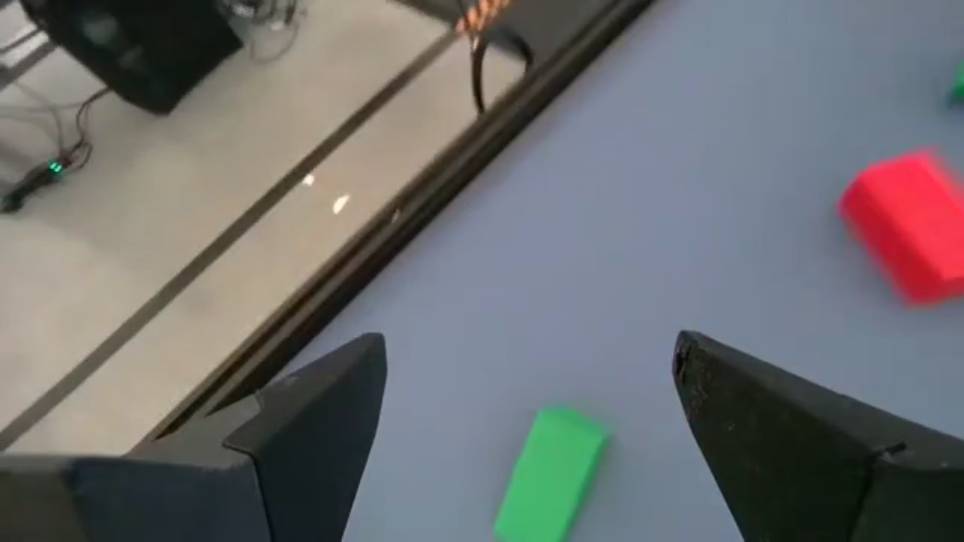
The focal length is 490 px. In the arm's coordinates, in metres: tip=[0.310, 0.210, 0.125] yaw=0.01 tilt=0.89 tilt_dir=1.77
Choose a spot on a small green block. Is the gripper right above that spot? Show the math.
Small green block: pixel (550, 473)
Spot straight below the gripper: (573, 454)
Offset right in the picture ≈ -0.010 m
Offset up in the picture ≈ -0.008 m
Picture right, in the arm's axes = (cos(yaw), sin(yaw)) = (cos(0.01), sin(0.01)) = (1.000, 0.010)
Picture up, in the arm's axes = (-sin(yaw), cos(yaw)) = (-0.010, 1.000)
Move = offset right × picture right + offset up × picture up = -0.010 × (1.000, 0.010) + (-0.008) × (-0.010, 1.000) = (-0.010, -0.008) m
Target = tip + move = (0.310, 0.210) + (-0.010, -0.008) = (0.300, 0.202) m
Length of the move = √((-0.010)² + (-0.008)²) = 0.013 m
Lined up (within 0.02 m)? 0.013 < 0.02, so yes
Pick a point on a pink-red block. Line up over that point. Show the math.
Pink-red block: pixel (912, 225)
Spot straight below the gripper: (573, 454)
Offset right in the picture ≈ 0.154 m
Offset up in the picture ≈ 0.085 m
Picture right, in the arm's axes = (cos(yaw), sin(yaw)) = (cos(0.01), sin(0.01)) = (1.000, 0.010)
Picture up, in the arm's axes = (-sin(yaw), cos(yaw)) = (-0.010, 1.000)
Move = offset right × picture right + offset up × picture up = 0.154 × (1.000, 0.010) + 0.085 × (-0.010, 1.000) = (0.153, 0.087) m
Target = tip + move = (0.310, 0.210) + (0.153, 0.087) = (0.463, 0.297) m
Length of the move = √(0.153² + 0.087²) = 0.176 m
Lined up before moving (within 0.02 m)? 0.176 ≥ 0.02, so no
